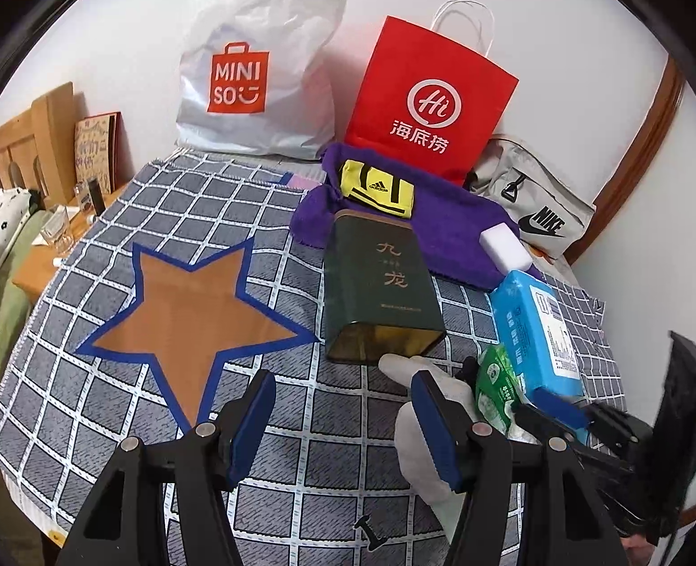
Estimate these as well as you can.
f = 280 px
The point at 339,471 — depth? Report lengths in centimetres. A rough figure will do. Digits only.
15
Tell me if the point at 498,232 is farther away than the point at 267,444. Answer yes or no.
yes
need distance the point at 195,481 to the point at 267,444
Report lengths in centimetres. A rough figure will do. Digits only.
12
The point at 339,332 is how far from the point at 339,471? Report lengths in centimetres. A rough figure will do. Digits only.
10
From this vantage point, how far off is the point at 195,481? Report lengths in centimetres. A rough figure will do. Digits only.
5
What's the distance between the point at 431,530 and the point at 362,434? Report lengths in centimetres. A rough figure will do. Digits only.
10
What's the camera's distance to the point at 339,332? Report lengths in centimetres. A rough figure will do. Digits only.
18
The point at 431,530 is how far from the camera? Report lengths in centimetres. A rough figure will do. Digits only.
14
